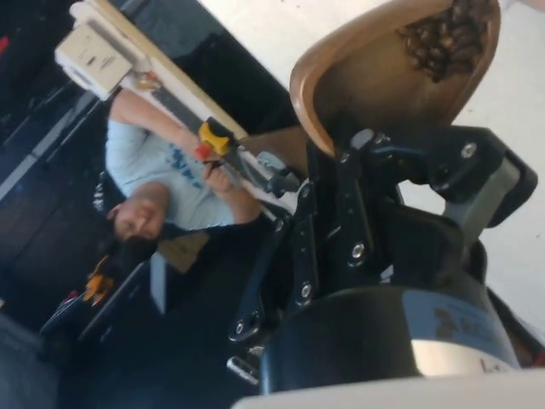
Question: Point to a person, then give the depth in feet. Format: JSON
Answer: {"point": [162, 182], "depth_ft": 6}

